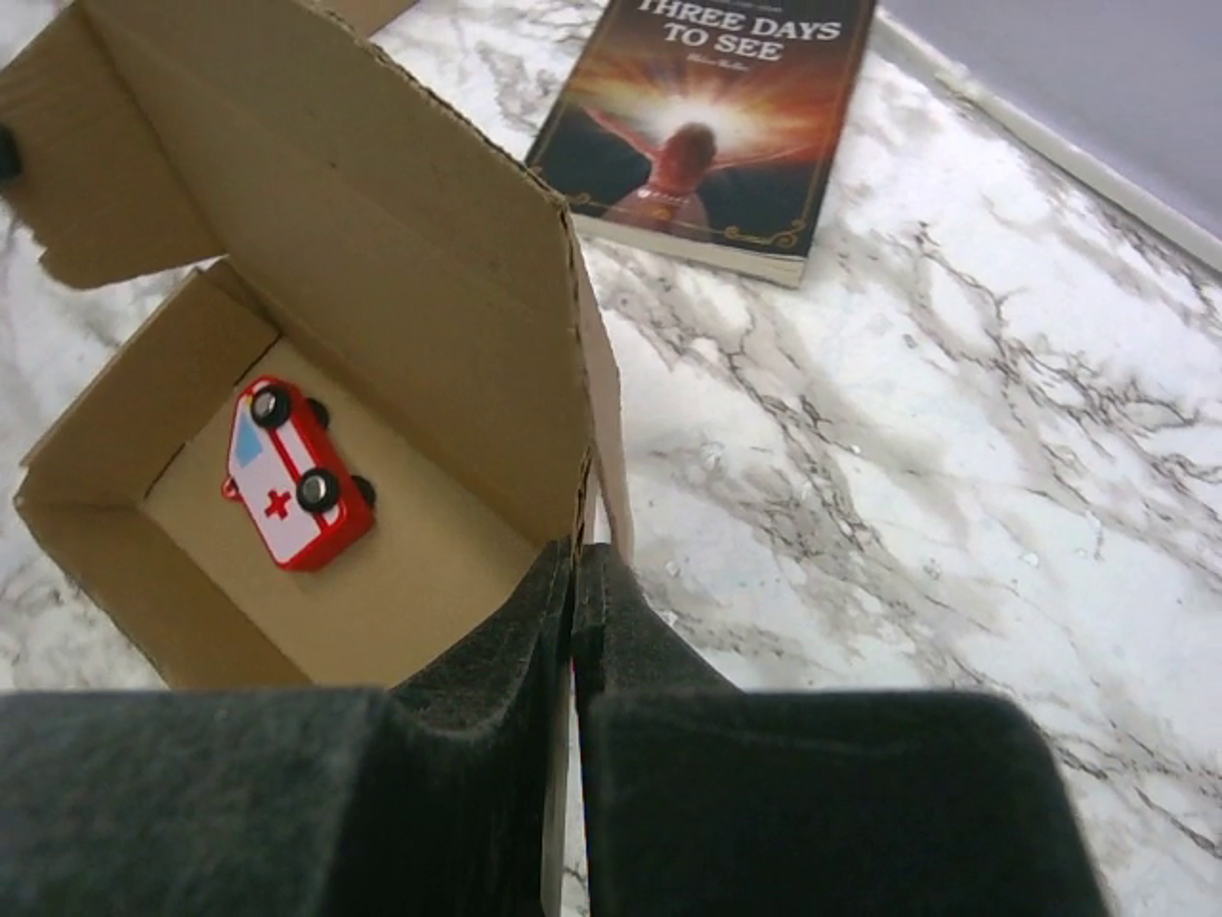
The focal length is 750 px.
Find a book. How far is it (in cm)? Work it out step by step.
Location: (690, 134)
Opposite edges: (571, 74), (835, 145)
Span in pixels = sqrt((835 - 571)^2 + (145 - 74)^2) = 273 px
Actual span ≈ 14.2 cm
Depth = focal length * actual span / span in pixels = 750 * 14.2 / 273 = 39.0 cm
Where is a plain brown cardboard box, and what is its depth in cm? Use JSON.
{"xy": [401, 272], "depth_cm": 17.7}
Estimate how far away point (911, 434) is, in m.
0.318
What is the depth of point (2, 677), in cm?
27.0
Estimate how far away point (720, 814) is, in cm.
3.1
